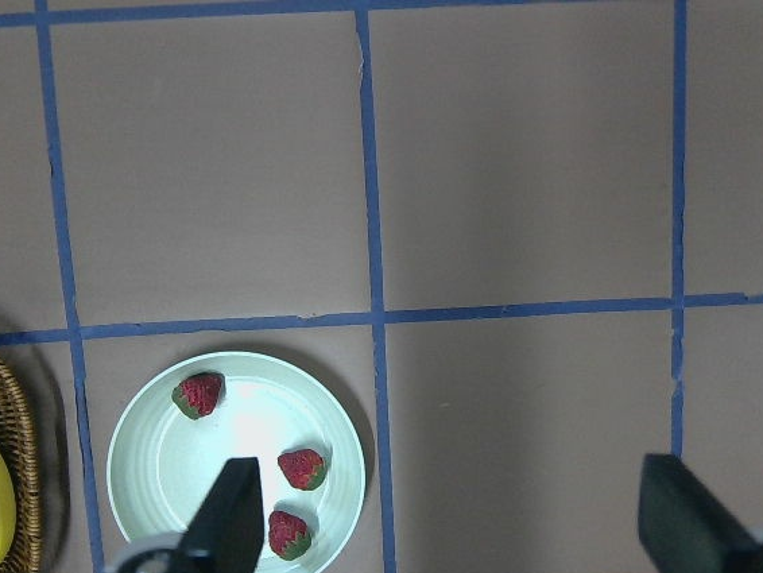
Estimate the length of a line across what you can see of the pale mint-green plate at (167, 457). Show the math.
Real size ≈ 19.8 cm
Edges: (126, 410), (355, 525)
Apparent size = √((355 - 126)² + (525 - 410)²) = 256 px
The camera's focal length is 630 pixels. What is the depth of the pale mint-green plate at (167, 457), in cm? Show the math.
Depth = focal length · real size / apparent size = 630 · 19.8 / 256 = 48.7 cm
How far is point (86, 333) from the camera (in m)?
0.494
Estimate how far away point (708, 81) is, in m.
0.481
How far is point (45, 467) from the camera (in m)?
0.507
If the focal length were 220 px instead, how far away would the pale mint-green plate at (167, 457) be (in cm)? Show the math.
Depth = focal length · real size / apparent size = 220 · 19.8 / 256 = 17.0 cm
